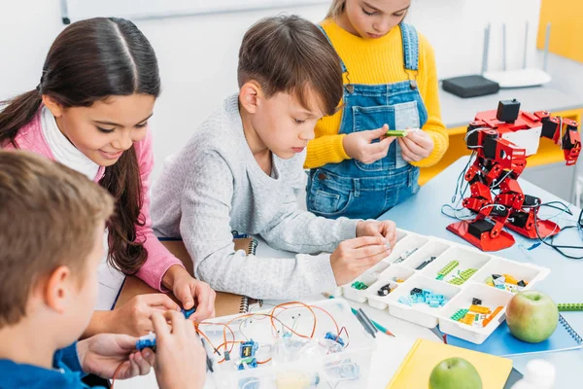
(1) Compared to 0.3 meters, is the red robot model wider? Return JSON.
Solution: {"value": false}
(2) The plastic container at pixel column 442, row 285 is how far from the camera (metres)? Return JSON.
Solution: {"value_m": 1.81}
(3) I'd like the real length of the plastic container at pixel column 442, row 285, please. Answer in metres. Return JSON.
Solution: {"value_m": 0.37}
(4) Using depth, how far is the spiral notebook at pixel column 183, row 255 from the plastic container at pixel column 442, row 285 (metres)? Return JSON.
Solution: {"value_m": 0.53}
(5) How far away from the viewer does the red robot model sit (metres)? Return JSON.
Solution: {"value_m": 1.98}
